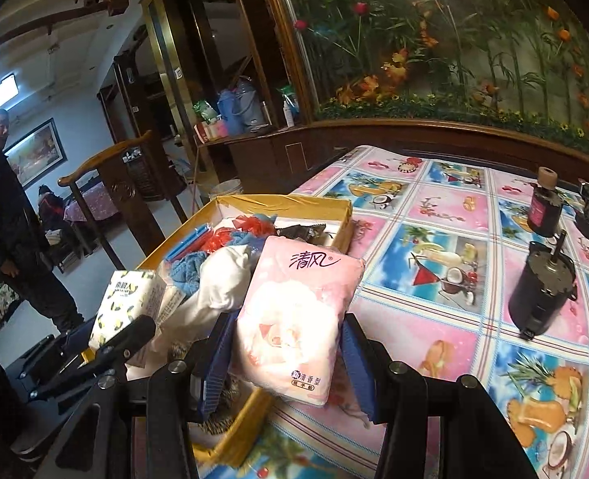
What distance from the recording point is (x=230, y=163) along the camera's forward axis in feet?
6.99

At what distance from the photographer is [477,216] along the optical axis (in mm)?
304

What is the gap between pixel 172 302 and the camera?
23.6cm

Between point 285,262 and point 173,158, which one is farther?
point 173,158

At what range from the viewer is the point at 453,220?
0.31 m

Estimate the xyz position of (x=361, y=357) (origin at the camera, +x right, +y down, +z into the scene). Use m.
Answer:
(0.026, 0.043, 0.084)

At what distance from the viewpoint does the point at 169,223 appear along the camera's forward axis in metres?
2.61

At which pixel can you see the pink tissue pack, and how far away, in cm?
(297, 318), 10.9 cm

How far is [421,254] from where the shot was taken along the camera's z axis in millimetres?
272

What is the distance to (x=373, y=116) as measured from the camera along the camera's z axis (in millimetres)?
1193

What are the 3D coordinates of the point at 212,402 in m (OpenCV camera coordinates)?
(-0.028, 0.057, 0.070)

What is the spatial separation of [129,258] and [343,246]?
2.63 m

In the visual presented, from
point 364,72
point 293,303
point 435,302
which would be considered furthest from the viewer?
point 364,72

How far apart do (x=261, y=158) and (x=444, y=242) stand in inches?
57.73

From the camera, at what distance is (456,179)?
414 mm

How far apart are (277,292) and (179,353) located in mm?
131

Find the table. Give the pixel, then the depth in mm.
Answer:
(432, 330), 188 mm

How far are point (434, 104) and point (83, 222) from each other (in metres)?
3.97

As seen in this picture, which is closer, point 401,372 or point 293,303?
point 401,372
